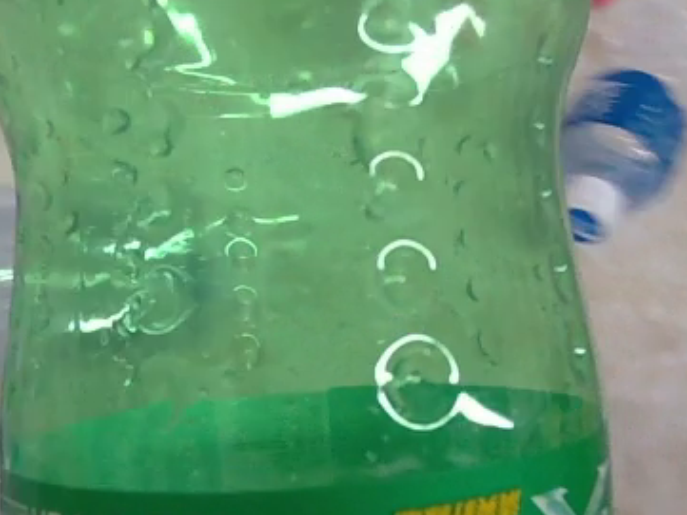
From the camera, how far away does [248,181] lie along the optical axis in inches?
2.76

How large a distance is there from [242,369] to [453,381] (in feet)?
0.061

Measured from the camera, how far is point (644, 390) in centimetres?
43.0

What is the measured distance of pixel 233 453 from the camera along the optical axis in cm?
6.0

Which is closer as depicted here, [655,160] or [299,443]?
[299,443]

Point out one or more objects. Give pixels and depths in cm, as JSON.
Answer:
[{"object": "green bottle", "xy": [294, 242], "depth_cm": 6.9}]

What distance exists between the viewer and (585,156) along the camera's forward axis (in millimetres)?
392

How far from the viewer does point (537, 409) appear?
2.67 inches

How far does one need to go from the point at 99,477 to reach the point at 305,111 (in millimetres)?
38

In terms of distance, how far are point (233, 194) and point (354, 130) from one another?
13 millimetres

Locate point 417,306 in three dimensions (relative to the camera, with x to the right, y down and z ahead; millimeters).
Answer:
(7, 5, 69)

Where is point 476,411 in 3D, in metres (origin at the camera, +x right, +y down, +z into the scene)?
(0.012, 0.013, 0.064)

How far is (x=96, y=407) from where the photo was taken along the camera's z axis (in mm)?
65

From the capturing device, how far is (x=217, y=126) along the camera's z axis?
7.2cm

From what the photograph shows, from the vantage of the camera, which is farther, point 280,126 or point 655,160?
point 655,160

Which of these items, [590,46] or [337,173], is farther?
[590,46]

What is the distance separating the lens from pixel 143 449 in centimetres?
6.1

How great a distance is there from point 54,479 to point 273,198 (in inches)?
1.25
